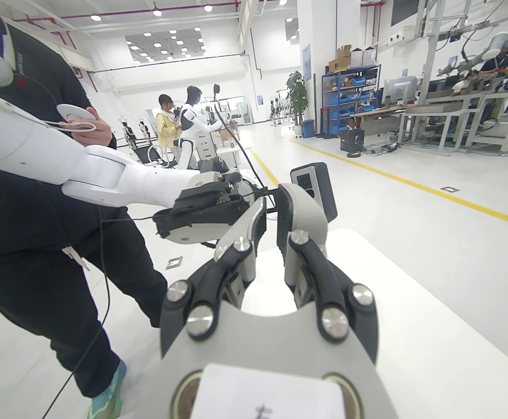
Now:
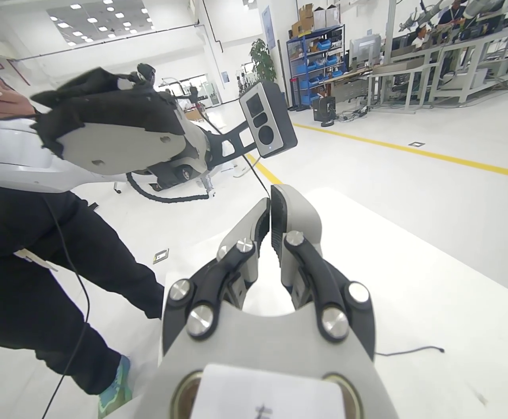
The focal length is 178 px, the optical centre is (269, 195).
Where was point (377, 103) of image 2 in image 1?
[408, 140]
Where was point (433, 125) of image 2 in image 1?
[469, 171]
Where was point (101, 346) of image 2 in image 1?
[106, 347]
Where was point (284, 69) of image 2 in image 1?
[316, 99]
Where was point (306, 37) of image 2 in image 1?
[342, 73]
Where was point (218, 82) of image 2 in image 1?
[253, 104]
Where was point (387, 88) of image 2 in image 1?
[420, 127]
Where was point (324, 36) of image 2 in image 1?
[359, 73]
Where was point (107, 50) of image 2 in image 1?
[164, 70]
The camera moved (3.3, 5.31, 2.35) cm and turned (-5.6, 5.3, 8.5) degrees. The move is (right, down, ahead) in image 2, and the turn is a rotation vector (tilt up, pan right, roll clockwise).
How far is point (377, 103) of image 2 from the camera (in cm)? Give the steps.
Match in image 1: (408, 140)
Lens distortion: small
Without the rotation = (408, 140) rotated by (5.6, -5.3, -8.5) degrees = (378, 106)
Disparity in y = 106 - 103 = 3 px, too small to triangulate
Depth by eye ≈ 364.4 cm
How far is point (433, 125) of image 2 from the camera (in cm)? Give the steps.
Match in image 1: (469, 171)
Lens distortion: small
Without the rotation = (469, 171) rotated by (5.6, -5.3, -8.5) degrees = (433, 130)
Disparity in y = 130 - 125 = 5 px, too small to triangulate
Depth by eye ≈ 238.7 cm
